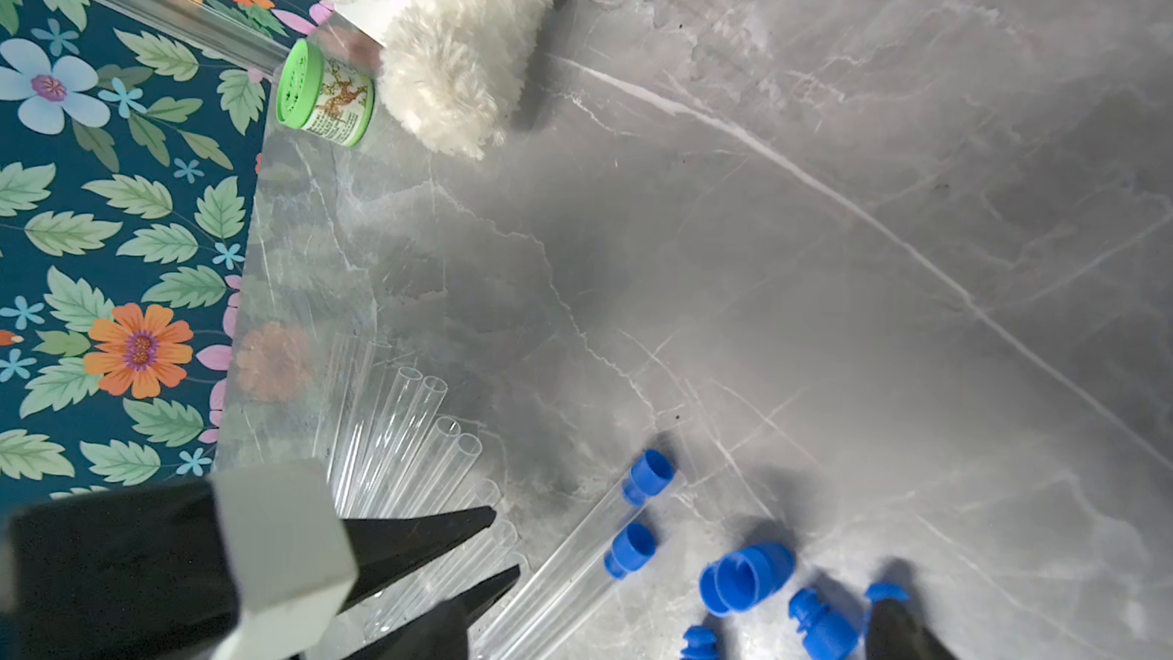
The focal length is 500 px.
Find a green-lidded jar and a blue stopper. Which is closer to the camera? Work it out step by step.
Green-lidded jar: at (324, 88), depth ~ 41.3 cm
Blue stopper: at (830, 638), depth ~ 15.2 cm
Depths: 15.2 < 41.3
Closer: blue stopper
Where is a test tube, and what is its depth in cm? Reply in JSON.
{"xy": [572, 560], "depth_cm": 23.4}
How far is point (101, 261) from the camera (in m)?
0.568
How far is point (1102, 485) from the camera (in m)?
0.129
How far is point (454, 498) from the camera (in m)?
0.298
